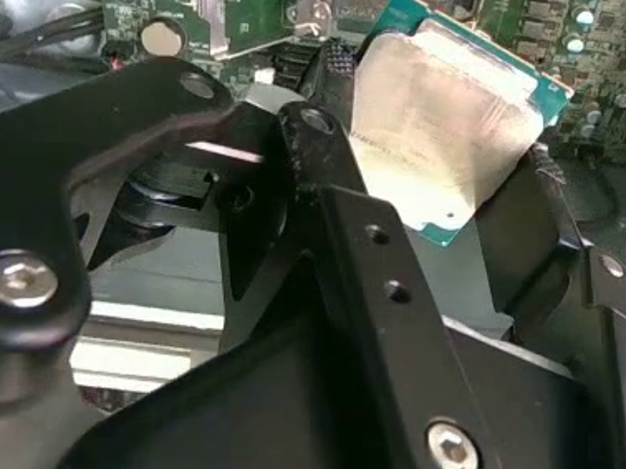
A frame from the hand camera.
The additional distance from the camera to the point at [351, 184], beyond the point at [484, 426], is 3.2 cm.
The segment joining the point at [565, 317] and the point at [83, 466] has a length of 7.8 cm.
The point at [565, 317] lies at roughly 10.7 cm from the camera.
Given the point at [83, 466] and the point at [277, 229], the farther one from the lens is the point at [277, 229].
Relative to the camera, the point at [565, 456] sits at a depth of 7.7 cm.
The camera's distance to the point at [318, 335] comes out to 7.8 cm.
